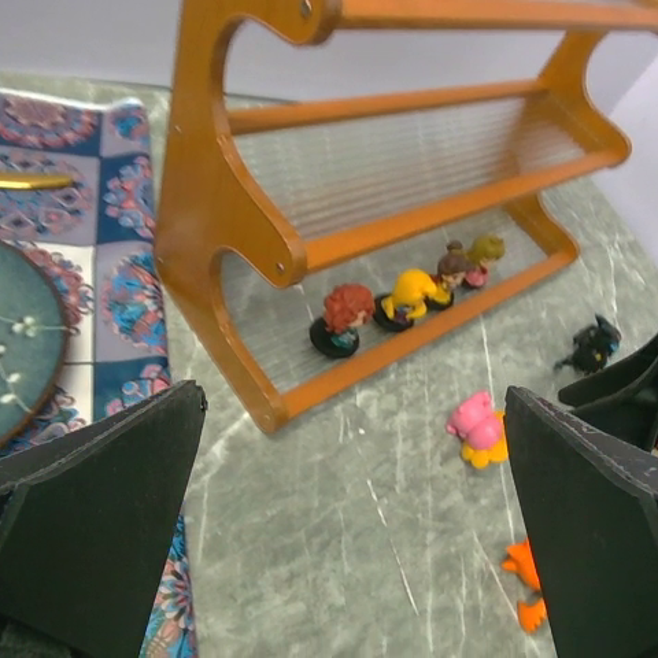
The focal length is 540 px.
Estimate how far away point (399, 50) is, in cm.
69.8
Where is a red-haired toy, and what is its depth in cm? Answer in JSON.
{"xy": [350, 307], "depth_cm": 43.8}
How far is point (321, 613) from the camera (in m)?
0.369
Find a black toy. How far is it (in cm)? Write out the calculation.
Position in the image: (596, 343)
Opposite edges: (576, 369), (609, 324)
Size in the image = sqrt((609 - 576)^2 + (369 - 324)^2) = 56 px
Real size: about 6.1 cm
Depth = focal length * real size / size in the image = 540 * 6.1 / 56 = 58.8 cm
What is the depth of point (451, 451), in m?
0.487
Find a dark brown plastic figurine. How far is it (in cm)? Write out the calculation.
Position in the image: (453, 266)
Opposite edges: (433, 309), (464, 252)
Size in the image = sqrt((464 - 433)^2 + (309 - 252)^2) = 65 px
Real size: about 6.6 cm
Depth = focal length * real size / size in the image = 540 * 6.6 / 65 = 54.8 cm
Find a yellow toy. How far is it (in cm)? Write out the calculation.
Position in the image: (398, 309)
Opposite edges: (381, 325), (431, 275)
Size in the image = sqrt((431 - 381)^2 + (325 - 275)^2) = 71 px
Real size: about 6.8 cm
Depth = focal length * real size / size in the image = 540 * 6.8 / 71 = 51.7 cm
